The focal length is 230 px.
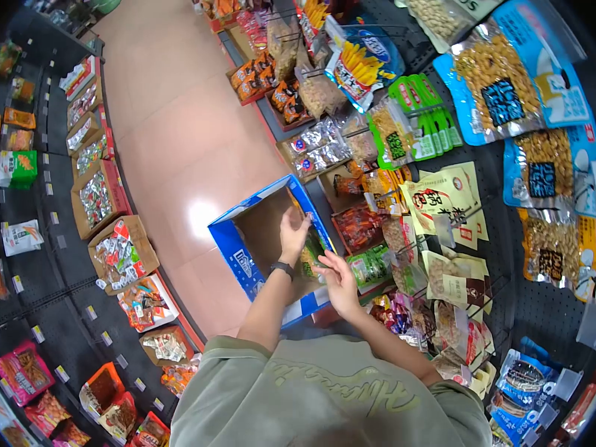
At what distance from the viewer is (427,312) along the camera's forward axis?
748 millimetres

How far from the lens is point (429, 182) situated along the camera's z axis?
0.456 meters

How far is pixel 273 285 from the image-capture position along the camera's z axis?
1.408 ft

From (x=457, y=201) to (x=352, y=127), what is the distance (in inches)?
17.75

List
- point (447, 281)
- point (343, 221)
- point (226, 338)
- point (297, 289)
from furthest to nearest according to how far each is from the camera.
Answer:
point (343, 221), point (297, 289), point (447, 281), point (226, 338)

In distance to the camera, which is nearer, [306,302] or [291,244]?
[291,244]

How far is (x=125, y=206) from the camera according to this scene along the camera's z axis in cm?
98.9

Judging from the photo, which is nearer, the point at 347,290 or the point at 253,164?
the point at 347,290

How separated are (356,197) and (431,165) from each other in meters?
0.445

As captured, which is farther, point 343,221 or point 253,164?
point 253,164

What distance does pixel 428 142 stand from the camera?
0.348 m

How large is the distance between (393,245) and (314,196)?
0.432 metres

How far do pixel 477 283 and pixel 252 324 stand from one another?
0.494 meters

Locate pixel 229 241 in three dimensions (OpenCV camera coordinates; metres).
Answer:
(-0.165, 0.042, 0.535)

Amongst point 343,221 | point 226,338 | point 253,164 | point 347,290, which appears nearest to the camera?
point 226,338

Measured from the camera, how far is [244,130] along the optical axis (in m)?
1.103

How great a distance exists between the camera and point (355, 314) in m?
0.370

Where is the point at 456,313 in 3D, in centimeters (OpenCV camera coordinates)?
(33.0, 18.0, 36.0)

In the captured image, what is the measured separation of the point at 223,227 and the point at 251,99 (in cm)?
73.6

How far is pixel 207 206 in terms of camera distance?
123.8 centimetres

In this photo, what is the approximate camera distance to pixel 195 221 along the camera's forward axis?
1.274 m

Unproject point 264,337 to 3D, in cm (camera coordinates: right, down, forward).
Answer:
(-5.6, 19.4, 35.0)

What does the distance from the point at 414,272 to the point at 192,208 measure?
48.42 inches
